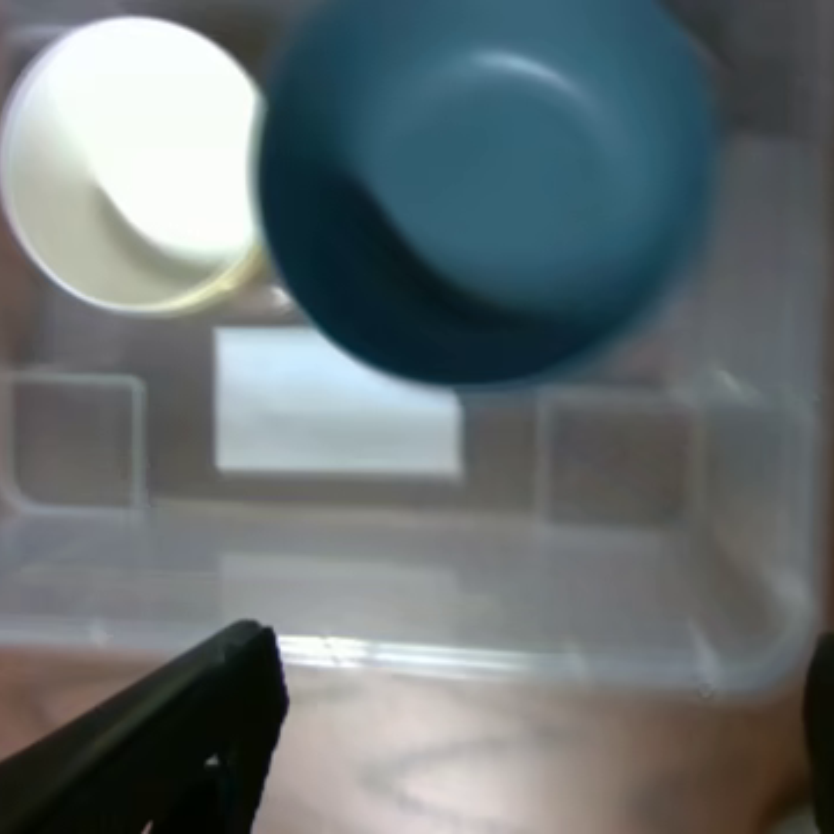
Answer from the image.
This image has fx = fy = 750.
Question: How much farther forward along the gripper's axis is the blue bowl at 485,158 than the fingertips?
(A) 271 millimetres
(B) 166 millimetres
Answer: A

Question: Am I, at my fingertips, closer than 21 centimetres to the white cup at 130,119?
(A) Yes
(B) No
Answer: B

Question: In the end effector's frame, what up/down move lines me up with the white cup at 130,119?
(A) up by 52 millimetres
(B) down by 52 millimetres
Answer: A

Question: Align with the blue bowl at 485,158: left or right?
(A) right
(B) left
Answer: B

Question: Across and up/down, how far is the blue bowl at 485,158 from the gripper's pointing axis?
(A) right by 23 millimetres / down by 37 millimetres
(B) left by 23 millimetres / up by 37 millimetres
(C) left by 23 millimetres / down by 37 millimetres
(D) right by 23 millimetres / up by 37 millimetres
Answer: B

